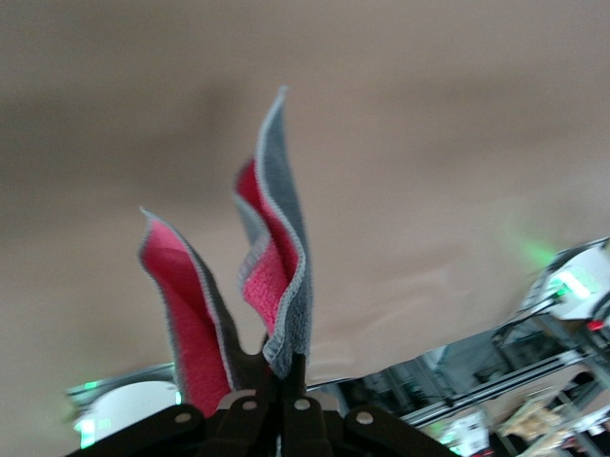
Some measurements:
<question>From where this photo was taken, how far away is the point at x=387, y=108 (millimetres)? A rough figure will do.</question>
<answer>479</answer>
<question>Which one's nearer, the point at x=556, y=188 or the point at x=259, y=151?</question>
<answer>point at x=259, y=151</answer>
<question>Compute the depth of the point at x=67, y=205 in camera coordinates. (Unit: millimetres) A rough figure will do.</question>
<answer>409</answer>
<question>I'm wondering how far the point at x=387, y=108 is from the point at x=259, y=151. (Unit: millimetres) A rough figure will do.</question>
<answer>346</answer>
<question>Need depth of the point at x=579, y=101 from the camera. (Unit: millimetres) A rough figure will do.</question>
<answer>596</answer>
<question>In three-dimensional space, how far apart are the point at x=168, y=432 and the point at x=35, y=338 (millimetres)? A rough figure will do.</question>
<answer>523</answer>
